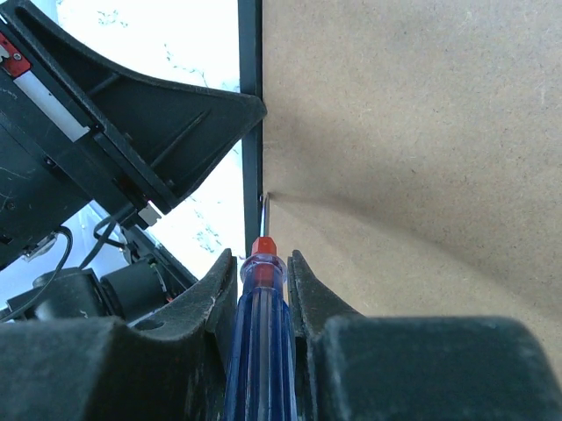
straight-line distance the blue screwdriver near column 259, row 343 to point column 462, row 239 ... 0.10 metres.
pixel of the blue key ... Not in the image.
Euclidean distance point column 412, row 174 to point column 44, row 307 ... 0.34 metres.
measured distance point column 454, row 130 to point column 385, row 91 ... 0.03 metres.
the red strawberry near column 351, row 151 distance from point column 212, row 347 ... Can't see any red strawberry.
